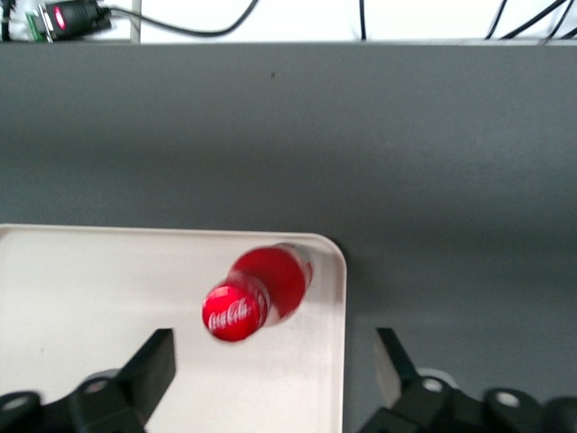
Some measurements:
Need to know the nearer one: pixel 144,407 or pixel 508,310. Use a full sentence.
When pixel 144,407 and pixel 508,310 are compared by distance to the camera, the closer is pixel 144,407.
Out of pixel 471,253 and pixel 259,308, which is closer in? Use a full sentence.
Of pixel 471,253 and pixel 259,308, the one in front from the camera's view is pixel 259,308.
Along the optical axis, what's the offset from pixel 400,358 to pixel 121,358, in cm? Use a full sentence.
Taking pixel 400,358 as the reference, pixel 121,358 is farther away by 23.8 centimeters.
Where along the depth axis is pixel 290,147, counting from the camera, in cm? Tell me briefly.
The distance between the lens and pixel 290,147 is 34.8 centimeters.
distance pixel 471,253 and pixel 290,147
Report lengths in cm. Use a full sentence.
The vector from pixel 471,253 to pixel 290,147 has a length of 20.3 centimeters.
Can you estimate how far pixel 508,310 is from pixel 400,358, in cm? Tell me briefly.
Pixel 400,358 and pixel 508,310 sit about 27.6 centimeters from each other.
